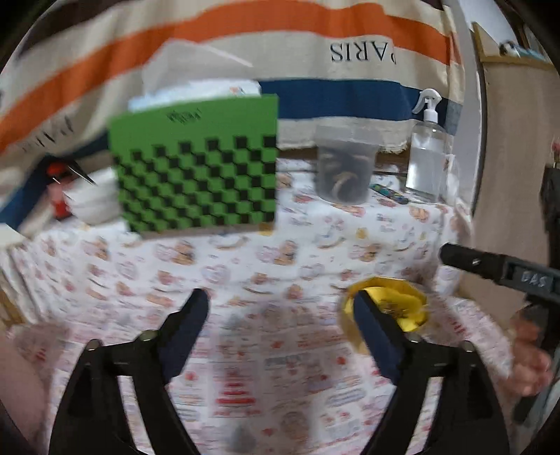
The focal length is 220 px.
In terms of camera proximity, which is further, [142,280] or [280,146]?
[280,146]

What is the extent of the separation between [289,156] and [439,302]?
37.3cm

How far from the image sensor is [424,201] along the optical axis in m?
0.309

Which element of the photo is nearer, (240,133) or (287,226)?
(240,133)

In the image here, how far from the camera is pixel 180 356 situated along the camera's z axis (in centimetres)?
6.8

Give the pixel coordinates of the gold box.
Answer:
(385, 308)

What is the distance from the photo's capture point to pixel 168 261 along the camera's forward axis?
0.250 meters

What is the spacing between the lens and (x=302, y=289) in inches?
12.33

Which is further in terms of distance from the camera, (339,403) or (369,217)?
(369,217)

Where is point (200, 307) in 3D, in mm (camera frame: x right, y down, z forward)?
(-37, 35, 93)

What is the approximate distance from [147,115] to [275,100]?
0.121m

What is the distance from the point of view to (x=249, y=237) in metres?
0.257

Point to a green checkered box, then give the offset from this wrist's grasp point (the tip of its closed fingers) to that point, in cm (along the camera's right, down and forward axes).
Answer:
[196,168], offset (-7.8, -9.7, 5.7)

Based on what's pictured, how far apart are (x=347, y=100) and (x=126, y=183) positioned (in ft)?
1.050

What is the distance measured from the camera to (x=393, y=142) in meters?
0.285

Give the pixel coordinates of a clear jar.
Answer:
(345, 165)

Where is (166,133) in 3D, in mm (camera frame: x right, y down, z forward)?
(-104, -93, 164)

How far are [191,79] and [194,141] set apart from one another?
0.110 meters

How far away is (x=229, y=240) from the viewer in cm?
25.4

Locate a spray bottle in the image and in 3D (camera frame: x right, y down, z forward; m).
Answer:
[427, 151], at (0.263, -0.147, 0.294)

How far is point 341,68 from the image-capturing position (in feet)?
0.819
